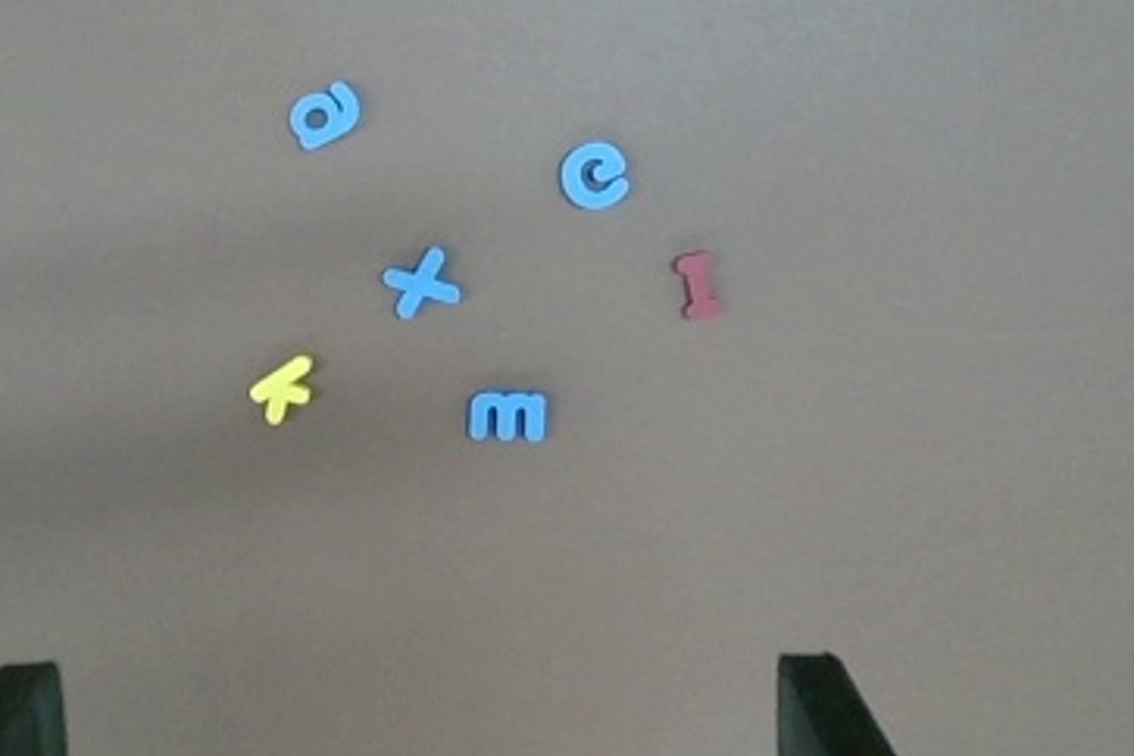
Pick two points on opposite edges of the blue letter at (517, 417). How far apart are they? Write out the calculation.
Real size ≈ 3.8 cm
Edge pixels: (470, 417), (548, 417)
Apparent size = 548 − 470 = 78 px
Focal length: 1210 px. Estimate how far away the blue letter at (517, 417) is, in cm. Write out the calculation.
Distance = focal length × real size / apparent size = 1210 × 3.8 / 78 = 58.9 cm
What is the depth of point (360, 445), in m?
0.603
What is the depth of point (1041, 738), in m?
0.624
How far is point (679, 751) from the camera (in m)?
0.625
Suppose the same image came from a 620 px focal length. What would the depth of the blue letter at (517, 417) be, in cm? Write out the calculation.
Distance = focal length × real size / apparent size = 620 × 3.8 / 78 = 30.2 cm
